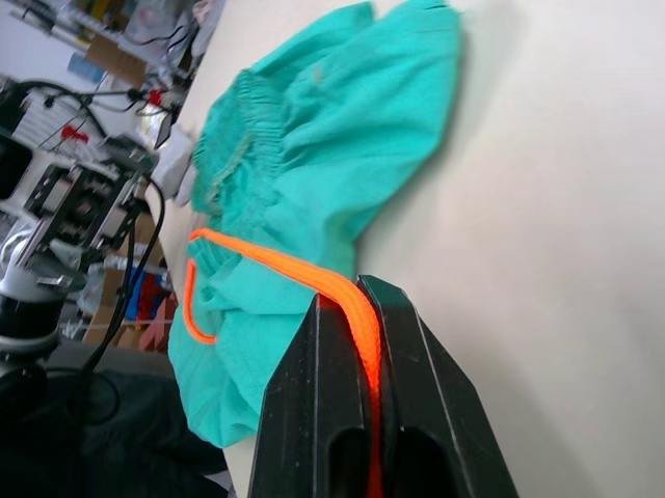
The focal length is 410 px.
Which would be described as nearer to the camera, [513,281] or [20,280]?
[513,281]

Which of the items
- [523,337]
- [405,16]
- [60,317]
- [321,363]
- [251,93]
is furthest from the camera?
[60,317]

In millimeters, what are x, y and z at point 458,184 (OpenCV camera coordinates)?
(50, -24, 165)

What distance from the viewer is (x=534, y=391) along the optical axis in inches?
4.72

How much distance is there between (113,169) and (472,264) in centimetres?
25.0

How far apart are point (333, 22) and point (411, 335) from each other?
0.725 feet

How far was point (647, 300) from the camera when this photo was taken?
0.10 m

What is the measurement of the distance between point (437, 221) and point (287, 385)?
0.12m

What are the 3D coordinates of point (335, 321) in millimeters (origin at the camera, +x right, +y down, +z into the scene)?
(0, 14, 72)

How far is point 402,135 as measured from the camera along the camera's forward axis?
17.7 cm

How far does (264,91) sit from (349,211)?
12.6cm

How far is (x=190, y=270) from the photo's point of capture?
31.6cm

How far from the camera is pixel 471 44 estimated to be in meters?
0.18

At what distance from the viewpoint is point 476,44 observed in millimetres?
178

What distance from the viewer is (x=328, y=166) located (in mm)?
190

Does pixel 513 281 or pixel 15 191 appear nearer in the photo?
pixel 513 281

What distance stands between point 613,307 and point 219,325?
205 mm

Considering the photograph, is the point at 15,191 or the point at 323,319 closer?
the point at 323,319

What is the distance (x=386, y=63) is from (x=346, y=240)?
8.2 cm

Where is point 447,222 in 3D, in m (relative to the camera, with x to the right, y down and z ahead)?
(0.045, -0.008, 0.165)

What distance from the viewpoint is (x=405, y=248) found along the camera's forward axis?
180mm

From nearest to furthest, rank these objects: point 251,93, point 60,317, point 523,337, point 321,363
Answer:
point 321,363, point 523,337, point 251,93, point 60,317

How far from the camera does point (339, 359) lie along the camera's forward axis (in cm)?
6.4
